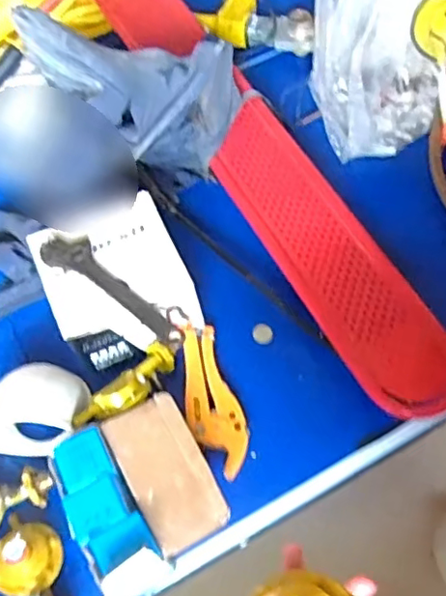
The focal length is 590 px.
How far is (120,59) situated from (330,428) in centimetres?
58.1

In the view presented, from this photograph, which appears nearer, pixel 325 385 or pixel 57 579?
pixel 57 579

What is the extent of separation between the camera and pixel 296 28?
117.1 centimetres

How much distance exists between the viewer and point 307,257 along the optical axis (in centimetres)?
86.0

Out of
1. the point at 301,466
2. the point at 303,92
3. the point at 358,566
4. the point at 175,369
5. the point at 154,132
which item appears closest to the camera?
the point at 301,466

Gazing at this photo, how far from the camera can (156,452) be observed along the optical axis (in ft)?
2.276

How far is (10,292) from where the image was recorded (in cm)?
93.1

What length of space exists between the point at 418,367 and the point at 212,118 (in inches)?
20.01

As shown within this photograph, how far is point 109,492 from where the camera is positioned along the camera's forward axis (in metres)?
0.654

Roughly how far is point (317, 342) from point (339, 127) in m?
0.390

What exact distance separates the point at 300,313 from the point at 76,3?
0.823 m

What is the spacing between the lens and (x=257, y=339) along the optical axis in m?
0.849

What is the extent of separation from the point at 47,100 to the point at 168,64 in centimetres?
20.8

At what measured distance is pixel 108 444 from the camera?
0.705 metres

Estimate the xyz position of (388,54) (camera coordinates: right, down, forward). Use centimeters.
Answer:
(28.0, -40.3, 103.0)

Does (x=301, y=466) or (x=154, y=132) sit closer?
(x=301, y=466)

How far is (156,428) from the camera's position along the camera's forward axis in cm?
70.9

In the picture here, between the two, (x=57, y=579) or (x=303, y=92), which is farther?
(x=303, y=92)

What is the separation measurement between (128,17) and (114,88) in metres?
0.420

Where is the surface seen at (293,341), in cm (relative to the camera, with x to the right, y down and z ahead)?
(10.4, 6.5, 85.1)

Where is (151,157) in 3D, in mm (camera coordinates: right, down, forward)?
(-116, -224, 1013)

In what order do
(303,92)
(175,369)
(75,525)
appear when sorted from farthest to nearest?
1. (303,92)
2. (175,369)
3. (75,525)

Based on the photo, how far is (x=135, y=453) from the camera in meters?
0.695
